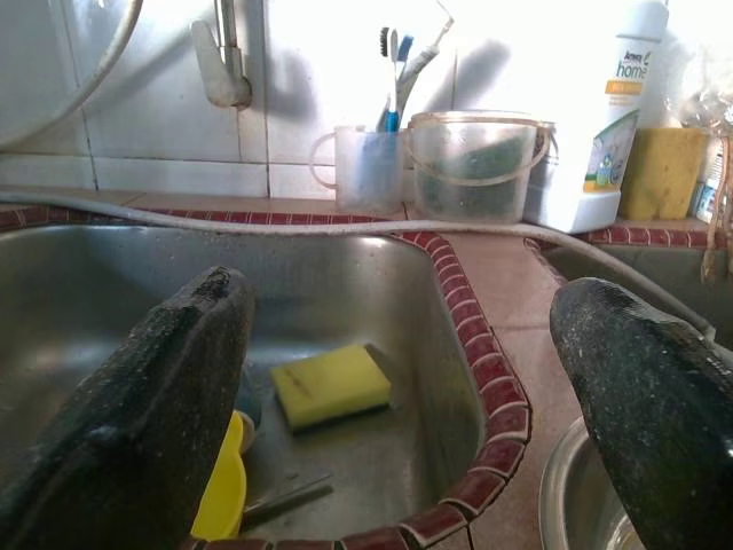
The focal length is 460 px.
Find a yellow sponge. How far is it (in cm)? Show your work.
Position in the image: (332, 384)
Endpoints: (280, 399), (380, 370)
Span in the image = sqrt((380 - 280)**2 + (399 - 370)**2) = 104 px
Physical span ~ 9.2 cm
Depth = focal length * physical span / span in the image = 460 * 9.2 / 104 = 40.7 cm
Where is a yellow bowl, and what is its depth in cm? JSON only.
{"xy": [218, 520], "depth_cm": 24.1}
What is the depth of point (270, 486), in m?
0.342
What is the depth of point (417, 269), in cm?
39.1
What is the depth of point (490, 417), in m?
0.195
